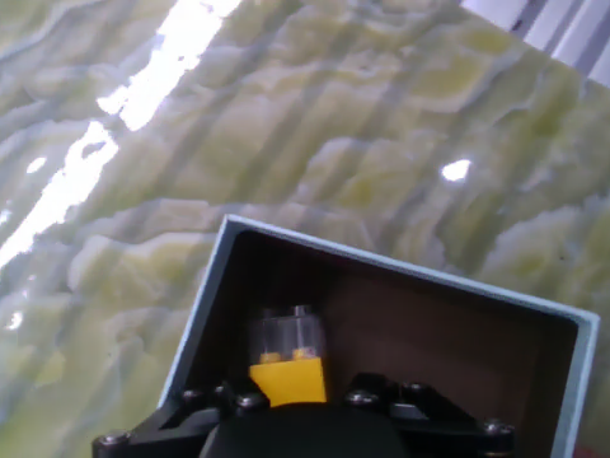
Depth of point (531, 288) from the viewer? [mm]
Approx. 286 millimeters.

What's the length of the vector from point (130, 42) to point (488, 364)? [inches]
Approx. 10.2 inches.

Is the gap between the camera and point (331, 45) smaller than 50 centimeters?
Yes.

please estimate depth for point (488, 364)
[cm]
Approx. 28.0 centimeters.

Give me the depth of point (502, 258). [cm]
Approx. 29.0 centimeters.

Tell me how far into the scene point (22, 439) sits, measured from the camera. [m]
Approx. 0.291 meters.

